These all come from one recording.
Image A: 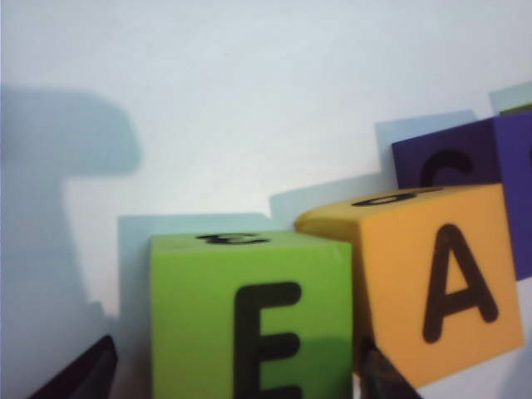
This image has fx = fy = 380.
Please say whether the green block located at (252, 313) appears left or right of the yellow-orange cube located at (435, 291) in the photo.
Left
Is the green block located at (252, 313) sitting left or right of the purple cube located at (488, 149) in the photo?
Left
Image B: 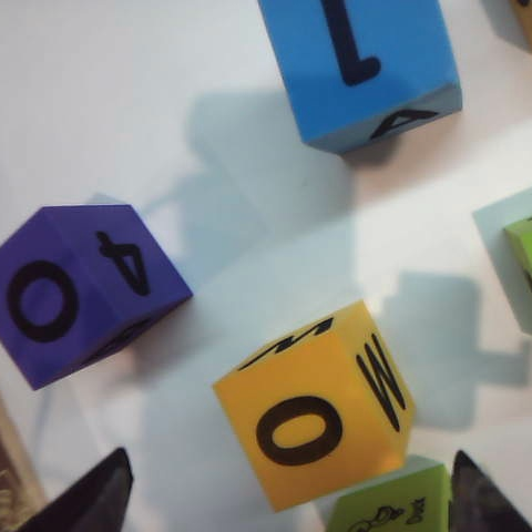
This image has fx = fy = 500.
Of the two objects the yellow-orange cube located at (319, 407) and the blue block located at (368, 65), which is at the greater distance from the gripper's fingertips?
The blue block
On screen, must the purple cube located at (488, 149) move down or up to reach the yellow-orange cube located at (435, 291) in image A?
Down
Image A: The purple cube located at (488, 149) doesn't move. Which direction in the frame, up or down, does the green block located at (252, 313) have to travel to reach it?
Up
